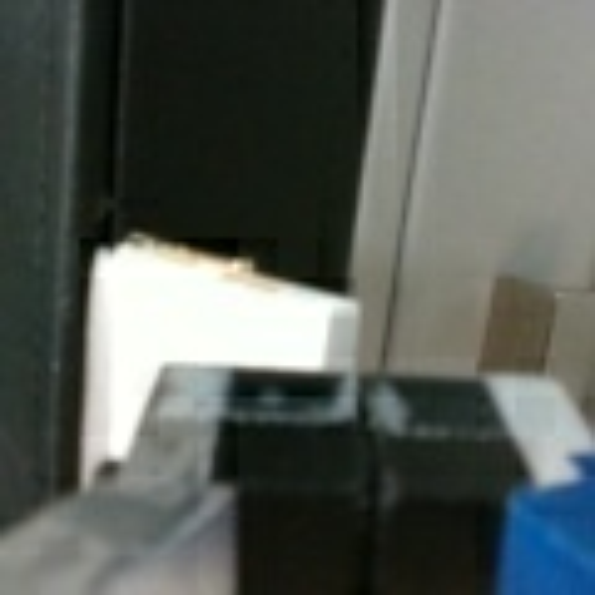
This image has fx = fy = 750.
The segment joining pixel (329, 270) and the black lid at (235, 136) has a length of 2.6 centimeters.
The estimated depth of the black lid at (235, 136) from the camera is 10.0 centimeters.
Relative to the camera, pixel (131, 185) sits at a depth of 9.3 centimeters.
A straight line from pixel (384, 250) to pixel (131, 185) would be 4.3 centimeters long.
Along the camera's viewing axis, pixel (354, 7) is 10.4 centimeters out.
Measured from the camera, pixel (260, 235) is 10.6 centimeters away.
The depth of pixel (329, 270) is 11.4 centimeters.
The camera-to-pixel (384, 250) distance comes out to 11.9 centimeters.
